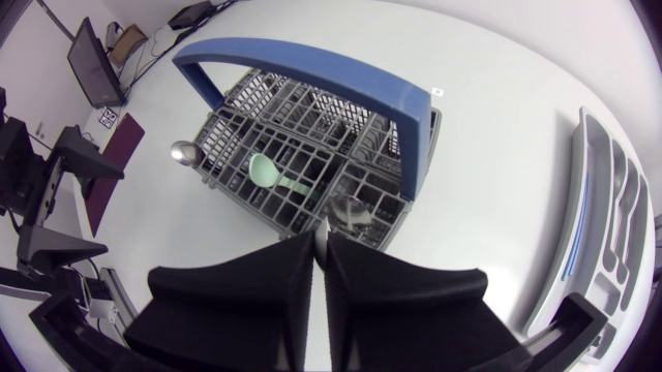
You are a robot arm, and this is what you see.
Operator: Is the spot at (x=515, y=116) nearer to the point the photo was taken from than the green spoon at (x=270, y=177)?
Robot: No
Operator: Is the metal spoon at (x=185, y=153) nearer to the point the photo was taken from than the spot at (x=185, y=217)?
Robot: Yes
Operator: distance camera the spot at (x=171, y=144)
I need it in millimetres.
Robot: 424 mm
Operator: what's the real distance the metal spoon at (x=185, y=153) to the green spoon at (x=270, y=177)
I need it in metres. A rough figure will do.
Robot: 0.10 m
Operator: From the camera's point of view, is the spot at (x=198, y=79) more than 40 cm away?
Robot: No
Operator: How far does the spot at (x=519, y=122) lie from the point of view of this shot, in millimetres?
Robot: 263 mm
